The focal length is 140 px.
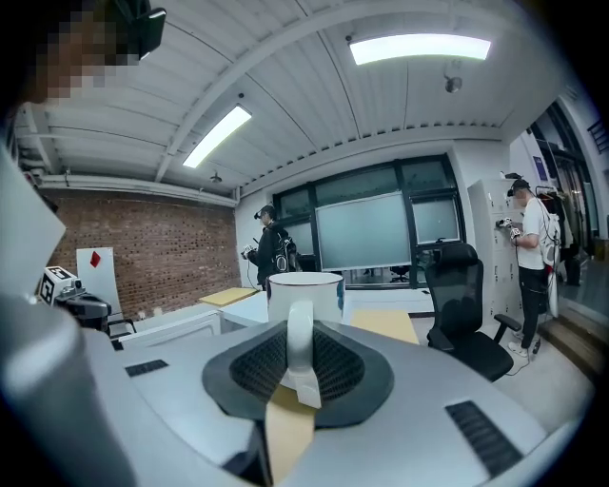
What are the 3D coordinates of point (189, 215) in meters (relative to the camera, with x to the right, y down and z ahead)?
(-2.403, -0.790, 2.628)

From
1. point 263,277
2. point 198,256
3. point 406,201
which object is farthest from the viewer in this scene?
point 198,256

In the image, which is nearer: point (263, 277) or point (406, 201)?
point (263, 277)

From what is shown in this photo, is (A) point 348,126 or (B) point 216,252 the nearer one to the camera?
(A) point 348,126

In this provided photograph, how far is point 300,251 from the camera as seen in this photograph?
3.212m

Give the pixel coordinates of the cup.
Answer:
(304,294)

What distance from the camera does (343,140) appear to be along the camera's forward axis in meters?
2.042

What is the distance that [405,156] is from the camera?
1972 millimetres

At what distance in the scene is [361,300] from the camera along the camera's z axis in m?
2.459

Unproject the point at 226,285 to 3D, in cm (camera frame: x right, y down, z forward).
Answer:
(-185.6, 83.9, 333.8)

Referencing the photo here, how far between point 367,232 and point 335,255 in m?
0.762

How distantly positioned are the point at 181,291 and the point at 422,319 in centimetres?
442.7

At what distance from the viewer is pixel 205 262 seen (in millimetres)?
2900

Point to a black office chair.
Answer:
(471, 305)

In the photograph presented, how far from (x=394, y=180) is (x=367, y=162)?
0.606 m

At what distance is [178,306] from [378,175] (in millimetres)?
4663

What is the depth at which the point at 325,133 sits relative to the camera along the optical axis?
1879mm

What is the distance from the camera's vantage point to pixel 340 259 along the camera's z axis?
2.805 metres

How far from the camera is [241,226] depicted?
356.9 cm
